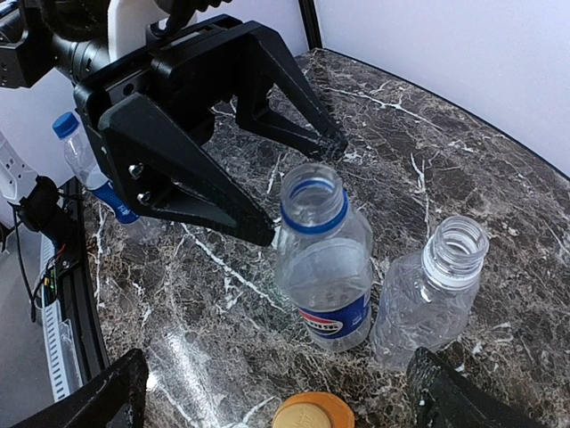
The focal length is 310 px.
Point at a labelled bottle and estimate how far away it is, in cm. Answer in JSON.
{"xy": [323, 272], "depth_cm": 16.3}
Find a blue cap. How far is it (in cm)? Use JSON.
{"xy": [64, 127], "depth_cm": 27.7}
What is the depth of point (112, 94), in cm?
11.1
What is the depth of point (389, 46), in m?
0.572
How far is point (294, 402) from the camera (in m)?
0.183
